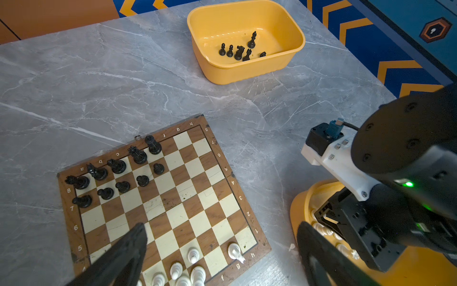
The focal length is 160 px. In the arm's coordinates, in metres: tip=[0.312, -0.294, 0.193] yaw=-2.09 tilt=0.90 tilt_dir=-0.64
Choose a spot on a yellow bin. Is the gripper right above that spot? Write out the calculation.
Yellow bin: pixel (227, 23)
Where the gripper would land: (205, 224)
Gap right in the picture ≈ 0.037 m
Gap up in the picture ≈ 0.413 m
Picture right, in the arm's axes = (cos(yaw), sin(yaw)) = (cos(-2.09), sin(-2.09)) = (-0.496, -0.868)
Picture up, in the arm's axes = (-sin(yaw), cos(yaw)) = (0.868, -0.496)
Move = gap right × picture right + gap up × picture up = 0.037 × (-0.496, -0.868) + 0.413 × (0.868, -0.496) = (0.340, -0.237) m
Target = tip + move = (0.312, -0.294) + (0.340, -0.237) = (0.652, -0.531) m
Distance to move = √(0.340² + (-0.237)²) = 0.414 m
Lined up (within 0.02 m)? 0.414 ≥ 0.02, so no
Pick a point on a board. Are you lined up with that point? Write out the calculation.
Board: pixel (192, 209)
Where the gripper would land: (205, 224)
Gap right in the picture ≈ -0.019 m
Gap up in the picture ≈ 0.019 m
Picture right, in the arm's axes = (cos(yaw), sin(yaw)) = (cos(-2.09), sin(-2.09)) = (-0.496, -0.868)
Picture up, in the arm's axes = (-sin(yaw), cos(yaw)) = (0.868, -0.496)
Move = gap right × picture right + gap up × picture up = -0.019 × (-0.496, -0.868) + 0.019 × (0.868, -0.496) = (0.026, 0.007) m
Target = tip + move = (0.312, -0.294) + (0.026, 0.007) = (0.338, -0.287) m
Distance to move = √(0.026² + 0.007²) = 0.027 m
Lined up (within 0.02 m)? 0.027 ≥ 0.02, so no
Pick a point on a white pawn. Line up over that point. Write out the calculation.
White pawn: pixel (176, 267)
Where the gripper would land: (205, 224)
Gap right in the picture ≈ -0.035 m
Gap up in the picture ≈ -0.048 m
Picture right, in the arm's axes = (cos(yaw), sin(yaw)) = (cos(-2.09), sin(-2.09)) = (-0.496, -0.868)
Picture up, in the arm's axes = (-sin(yaw), cos(yaw)) = (0.868, -0.496)
Move = gap right × picture right + gap up × picture up = -0.035 × (-0.496, -0.868) + (-0.048) × (0.868, -0.496) = (-0.024, 0.054) m
Target = tip + move = (0.312, -0.294) + (-0.024, 0.054) = (0.288, -0.240) m
Distance to move = √((-0.024)² + 0.054²) = 0.059 m
Lined up before moving (within 0.02 m)? 0.059 ≥ 0.02, so no
